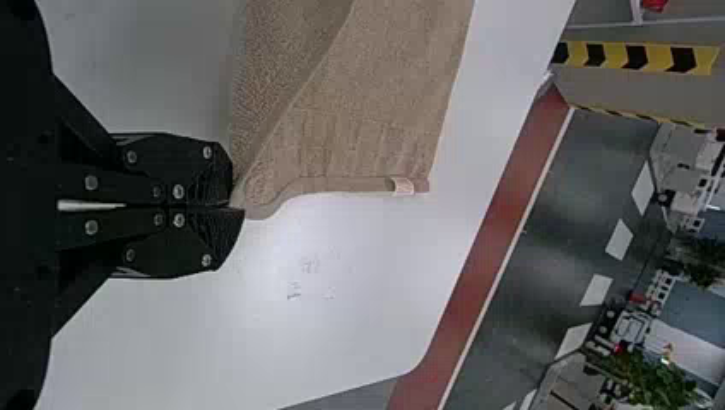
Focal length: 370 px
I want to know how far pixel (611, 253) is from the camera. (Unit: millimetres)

Somewhere near 6151 mm.

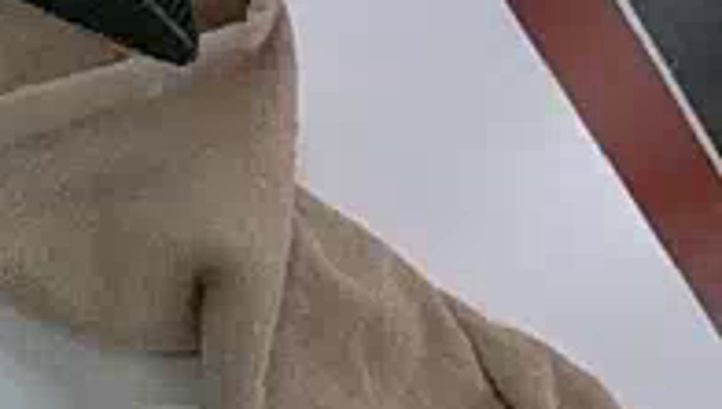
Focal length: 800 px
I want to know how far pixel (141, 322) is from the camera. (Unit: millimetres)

Somewhere near 326 mm.

